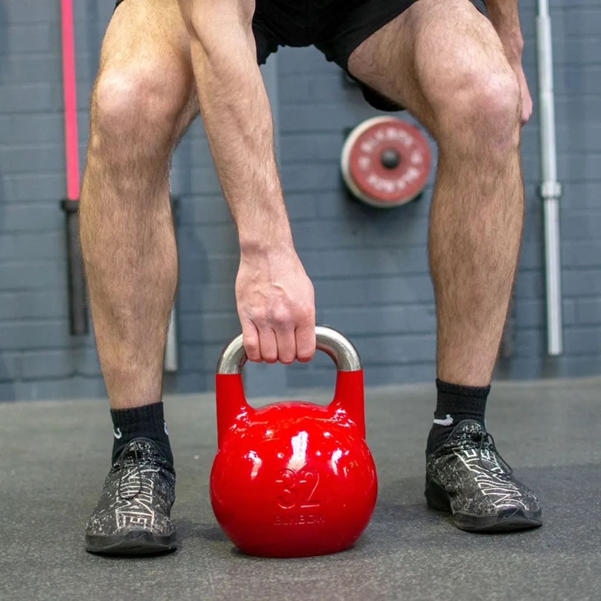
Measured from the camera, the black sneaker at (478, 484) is 69in away.
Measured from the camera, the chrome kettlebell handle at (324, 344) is 67in away.
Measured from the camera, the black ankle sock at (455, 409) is 73in away.
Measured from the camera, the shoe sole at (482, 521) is 67in away.
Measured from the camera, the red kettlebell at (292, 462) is 63in away.
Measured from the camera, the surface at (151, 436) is 72in away.
